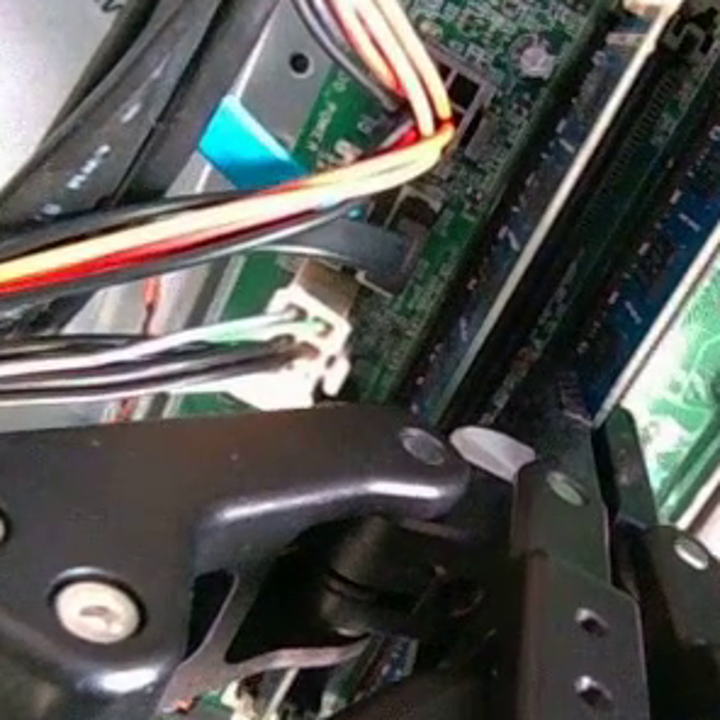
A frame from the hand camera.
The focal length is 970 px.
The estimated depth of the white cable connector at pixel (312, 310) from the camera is 14.1 cm.
